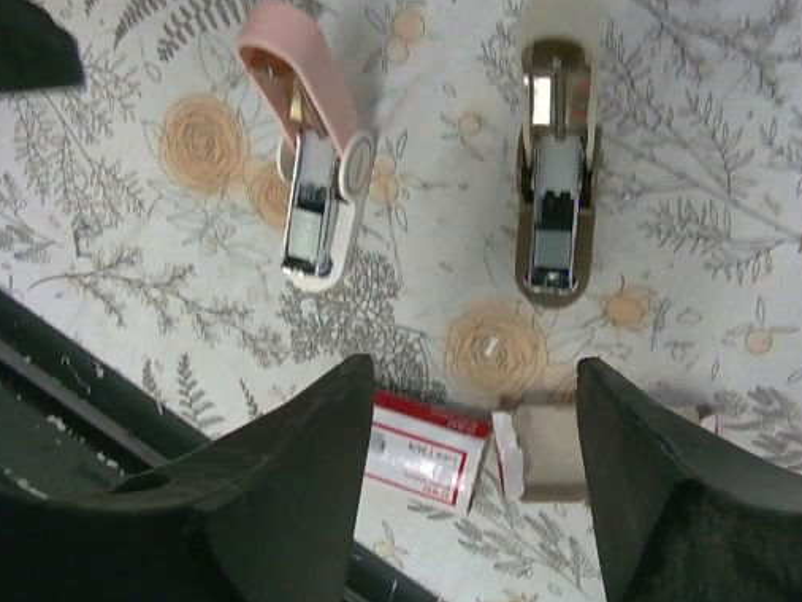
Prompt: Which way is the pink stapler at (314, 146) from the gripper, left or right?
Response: left

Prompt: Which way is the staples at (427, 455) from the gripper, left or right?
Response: left

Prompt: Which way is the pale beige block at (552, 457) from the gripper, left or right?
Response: right

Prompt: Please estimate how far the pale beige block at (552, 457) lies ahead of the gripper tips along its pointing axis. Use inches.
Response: approximately 1.1 inches

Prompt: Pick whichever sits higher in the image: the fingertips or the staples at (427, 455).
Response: the fingertips

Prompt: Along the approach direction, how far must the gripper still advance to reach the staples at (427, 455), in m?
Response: approximately 0.024 meters

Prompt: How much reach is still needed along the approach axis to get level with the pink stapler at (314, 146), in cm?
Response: approximately 10.3 centimeters

